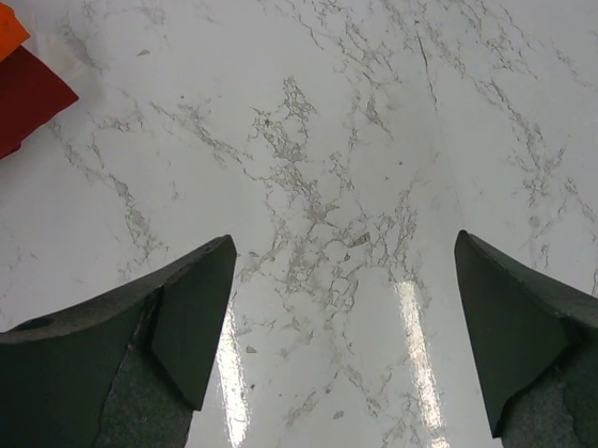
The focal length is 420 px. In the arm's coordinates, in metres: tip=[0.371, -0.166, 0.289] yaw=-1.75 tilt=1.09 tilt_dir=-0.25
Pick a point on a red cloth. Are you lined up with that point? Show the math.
Red cloth: pixel (34, 93)
Spot straight below the gripper: (312, 269)
Gap right in the image ≈ -0.236 m
Gap up in the image ≈ 0.143 m
Image right, in the arm's axes = (cos(yaw), sin(yaw)) = (cos(-1.75), sin(-1.75)) = (-0.178, -0.984)
Image up, in the arm's axes = (-sin(yaw), cos(yaw)) = (0.984, -0.178)
Move = gap right × image right + gap up × image up = -0.236 × (-0.178, -0.984) + 0.143 × (0.984, -0.178) = (0.183, 0.207) m
New position = tip + move = (0.371, -0.166) + (0.183, 0.207) = (0.554, 0.041) m
Length of the move = √(0.183² + 0.207²) = 0.276 m
Lined up (within 0.02 m)? 0.276 ≥ 0.02, so no
